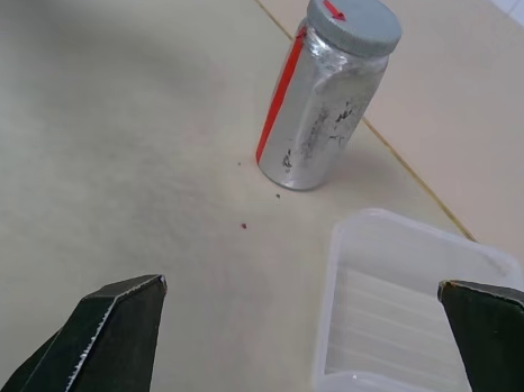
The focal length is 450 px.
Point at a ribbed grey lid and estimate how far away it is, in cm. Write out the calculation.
Location: (367, 30)
Endpoints: (310, 2), (397, 41)
Span in pixels = √((397 − 310)² + (41 − 2)²) = 95 px
Real span ≈ 4.9 cm
Distance = focal length × real span / span in pixels = 450 × 4.9 / 95 = 23.2 cm
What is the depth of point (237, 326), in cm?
22.5
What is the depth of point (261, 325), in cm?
22.9
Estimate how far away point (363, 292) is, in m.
0.259
